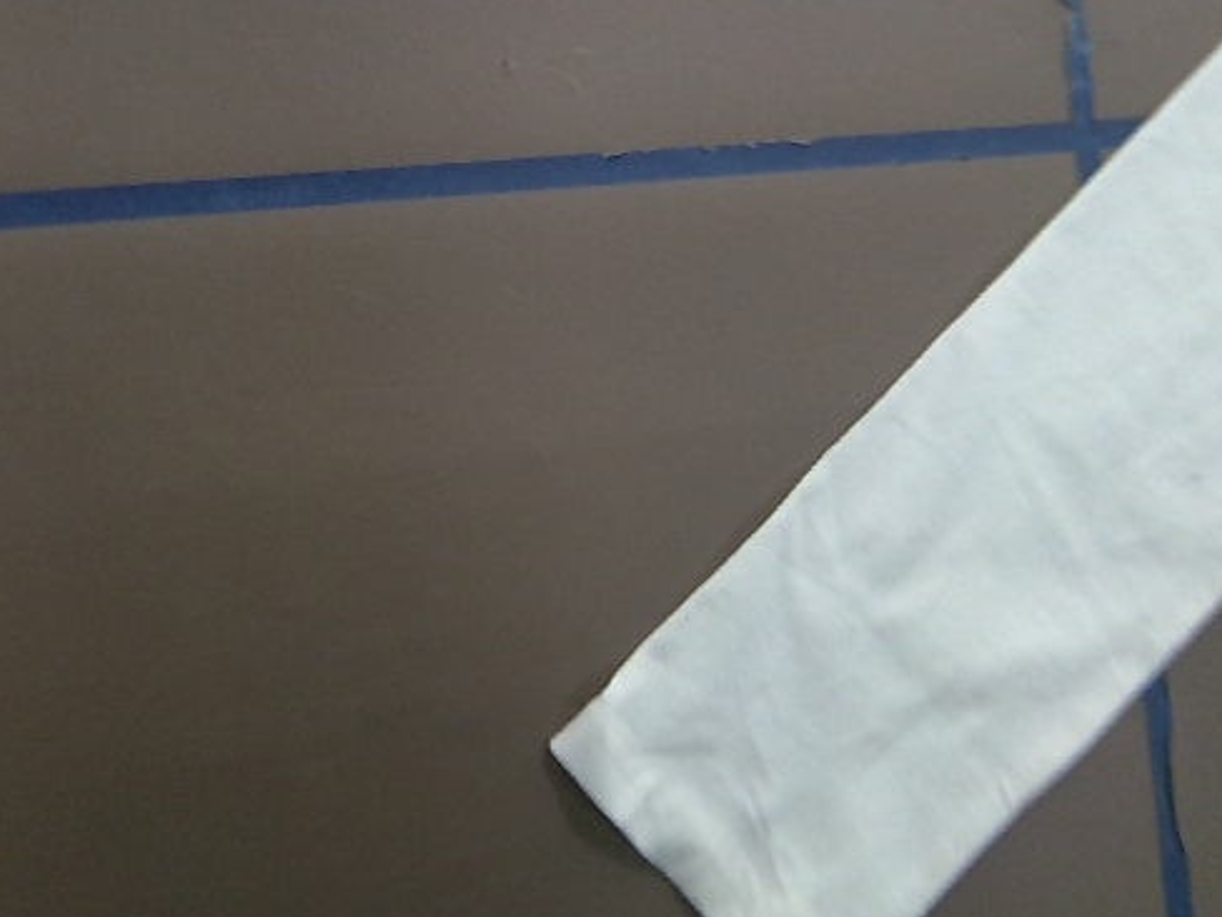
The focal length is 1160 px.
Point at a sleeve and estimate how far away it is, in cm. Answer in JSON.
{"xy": [972, 647], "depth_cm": 32.9}
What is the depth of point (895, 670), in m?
0.325
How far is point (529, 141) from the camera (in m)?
0.316
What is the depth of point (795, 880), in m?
0.317
